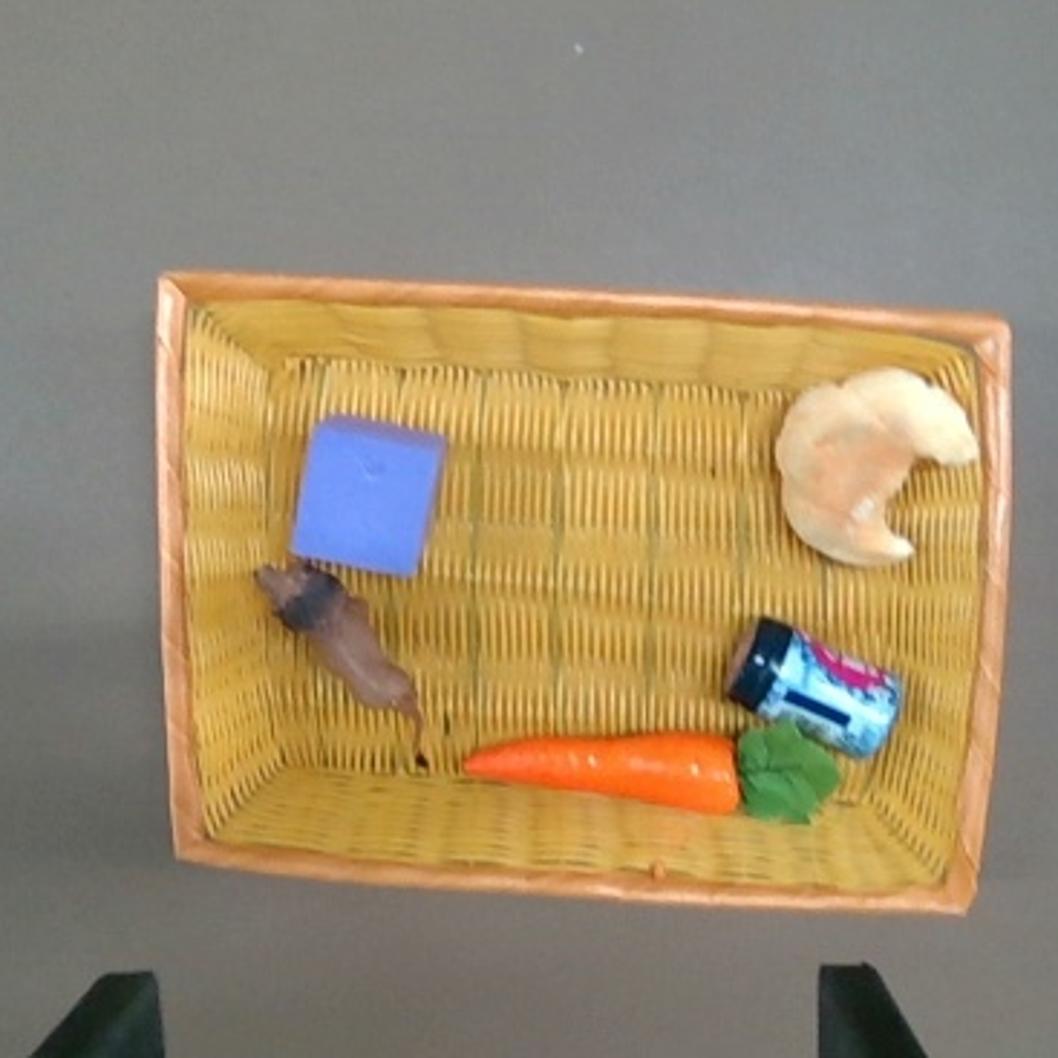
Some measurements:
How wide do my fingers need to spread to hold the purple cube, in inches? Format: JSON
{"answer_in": 2.3}
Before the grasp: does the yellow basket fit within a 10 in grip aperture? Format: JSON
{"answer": false}
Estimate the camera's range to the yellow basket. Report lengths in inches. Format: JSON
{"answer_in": 22.8}
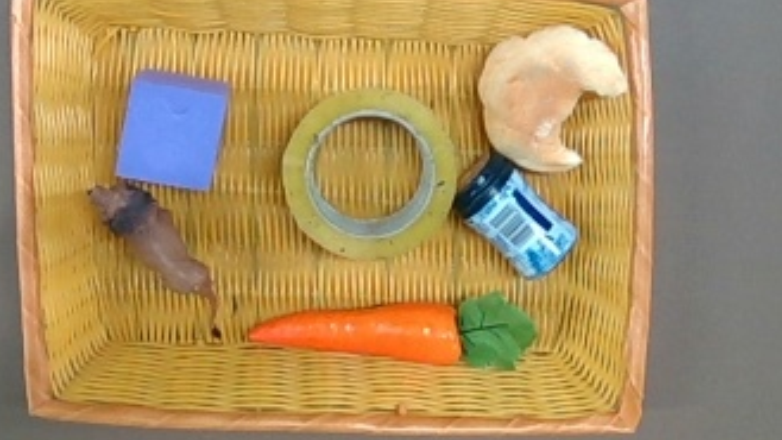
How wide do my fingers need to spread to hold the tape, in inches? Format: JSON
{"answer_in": 4.5}
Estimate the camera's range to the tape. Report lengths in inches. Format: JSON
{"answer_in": 24.0}
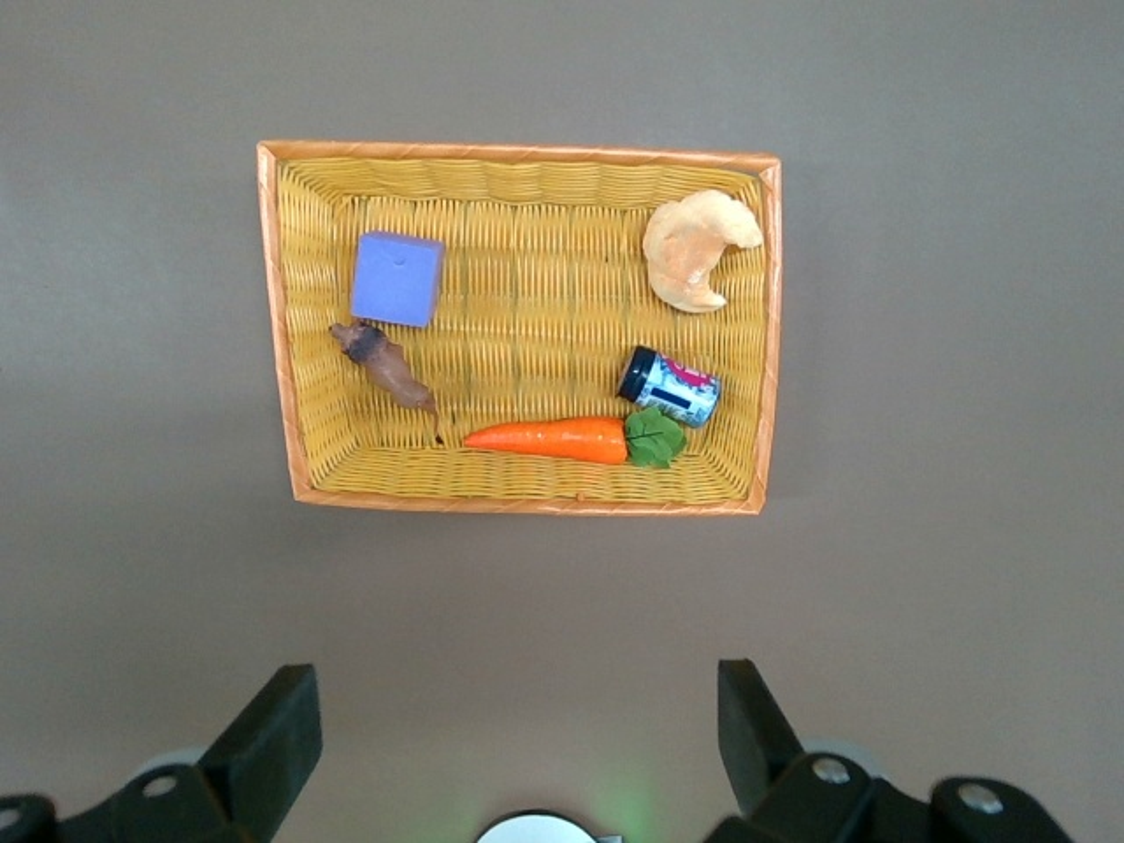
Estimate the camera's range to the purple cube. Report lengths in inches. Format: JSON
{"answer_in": 20.4}
